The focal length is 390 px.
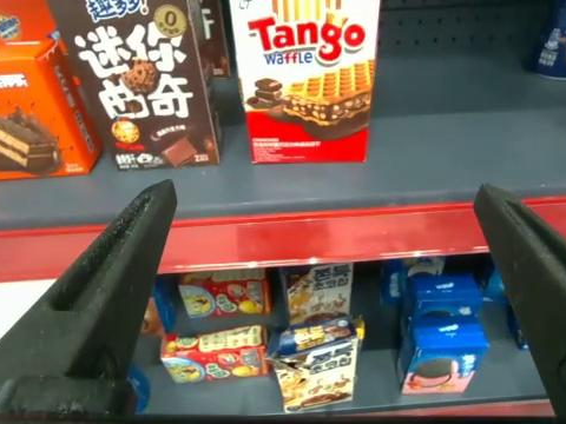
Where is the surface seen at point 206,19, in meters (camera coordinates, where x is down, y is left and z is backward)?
(-0.209, 0.082, -0.424)

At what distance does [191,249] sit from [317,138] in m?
0.131

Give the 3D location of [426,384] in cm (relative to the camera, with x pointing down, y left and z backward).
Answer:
(25.6, -21.3, -56.3)

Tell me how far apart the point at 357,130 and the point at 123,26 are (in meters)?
0.178

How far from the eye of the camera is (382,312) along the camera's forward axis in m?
0.681

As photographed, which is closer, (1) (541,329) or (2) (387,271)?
(1) (541,329)

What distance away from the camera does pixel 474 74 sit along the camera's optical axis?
0.450 m

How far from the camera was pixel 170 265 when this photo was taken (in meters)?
0.296

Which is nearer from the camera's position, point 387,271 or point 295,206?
point 295,206

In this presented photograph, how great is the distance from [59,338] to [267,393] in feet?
1.901

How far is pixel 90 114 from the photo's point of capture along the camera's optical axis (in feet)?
0.972

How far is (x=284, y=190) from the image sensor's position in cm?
30.2

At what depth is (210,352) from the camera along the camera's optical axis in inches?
22.18

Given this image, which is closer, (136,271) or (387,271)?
(136,271)

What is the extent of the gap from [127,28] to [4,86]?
10.6 centimetres

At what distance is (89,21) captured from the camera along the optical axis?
250mm

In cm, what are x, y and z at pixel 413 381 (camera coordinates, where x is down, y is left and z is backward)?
(24.9, -19.2, -55.9)

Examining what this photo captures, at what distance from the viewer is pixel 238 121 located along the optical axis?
0.383 metres

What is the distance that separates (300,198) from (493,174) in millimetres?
161

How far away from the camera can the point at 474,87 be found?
0.427 meters

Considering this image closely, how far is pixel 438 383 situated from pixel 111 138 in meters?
0.541

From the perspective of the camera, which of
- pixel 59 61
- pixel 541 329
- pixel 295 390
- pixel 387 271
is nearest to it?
pixel 541 329

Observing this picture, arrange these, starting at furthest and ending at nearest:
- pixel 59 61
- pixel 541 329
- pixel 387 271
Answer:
pixel 387 271, pixel 59 61, pixel 541 329
